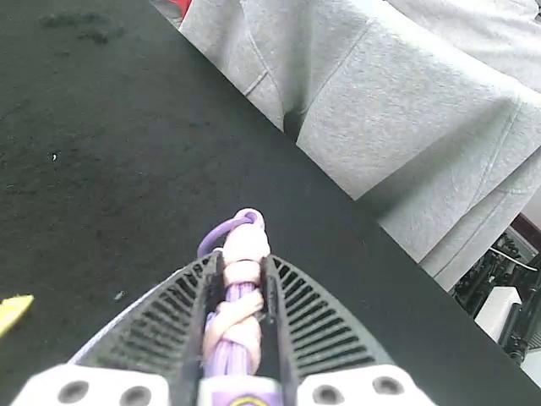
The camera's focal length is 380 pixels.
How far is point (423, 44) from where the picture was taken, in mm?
approximately 460 millimetres
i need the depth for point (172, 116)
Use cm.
approximately 50.7 centimetres
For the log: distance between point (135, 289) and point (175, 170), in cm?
approximately 15.2 centimetres
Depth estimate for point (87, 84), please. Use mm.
approximately 496 millimetres
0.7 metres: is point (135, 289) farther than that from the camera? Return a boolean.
false
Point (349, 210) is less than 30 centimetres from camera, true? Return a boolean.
false
